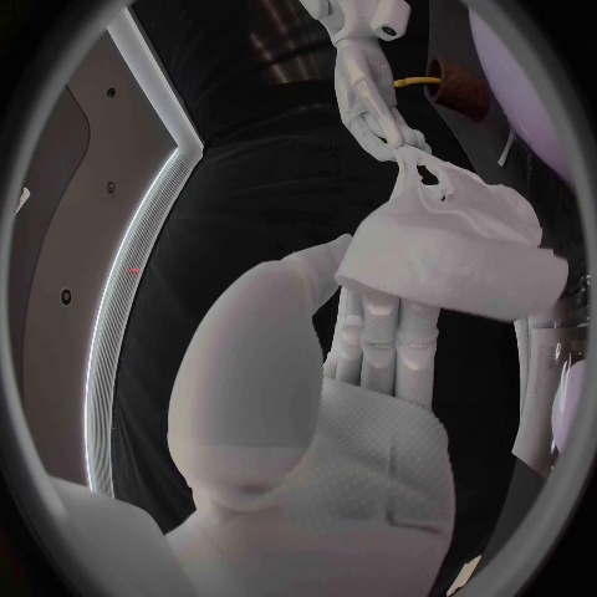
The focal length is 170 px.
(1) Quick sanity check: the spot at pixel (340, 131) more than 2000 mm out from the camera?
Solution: no
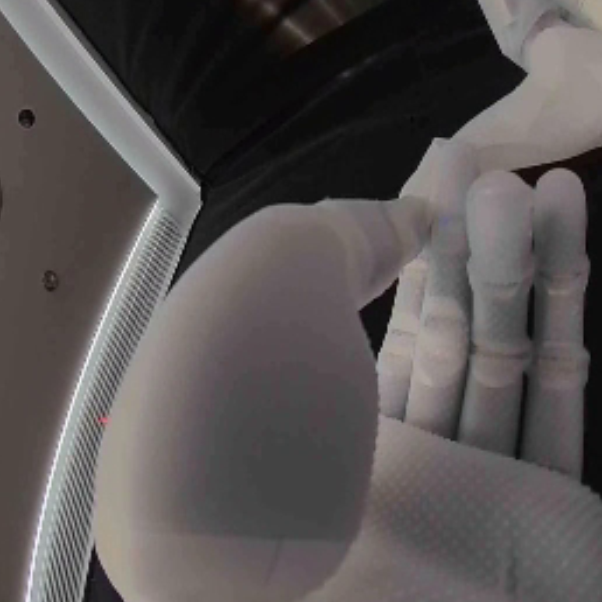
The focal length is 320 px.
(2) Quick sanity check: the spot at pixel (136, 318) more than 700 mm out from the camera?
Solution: yes
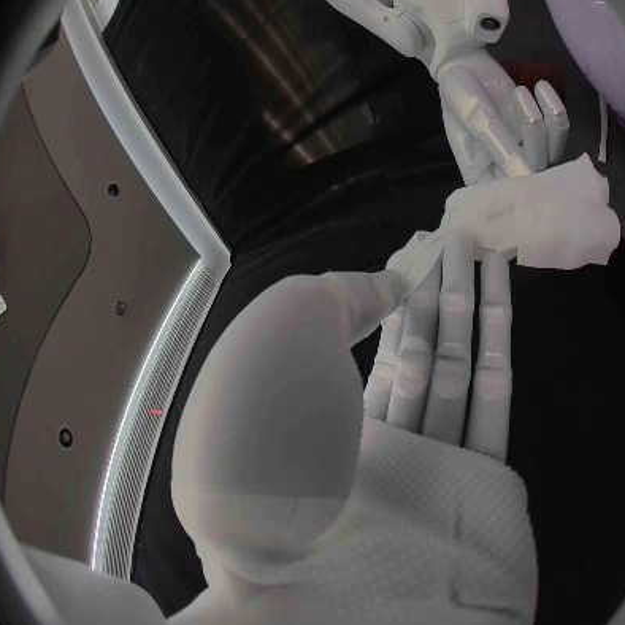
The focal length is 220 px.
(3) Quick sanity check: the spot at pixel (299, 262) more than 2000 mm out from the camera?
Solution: no
